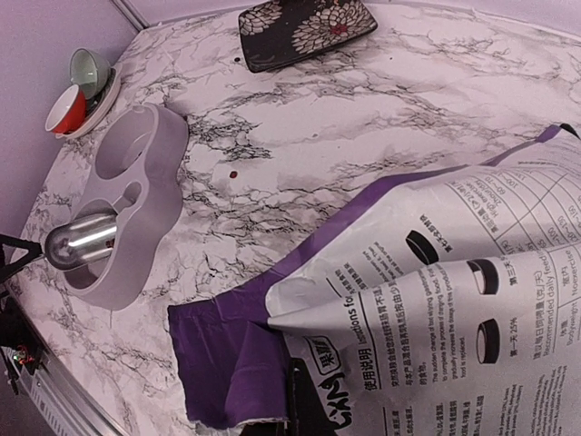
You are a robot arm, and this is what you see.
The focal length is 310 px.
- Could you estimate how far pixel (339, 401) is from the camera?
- 10.0cm
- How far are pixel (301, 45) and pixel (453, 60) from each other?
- 21.2cm
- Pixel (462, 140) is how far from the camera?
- 28.7cm
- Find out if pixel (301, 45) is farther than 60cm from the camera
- No
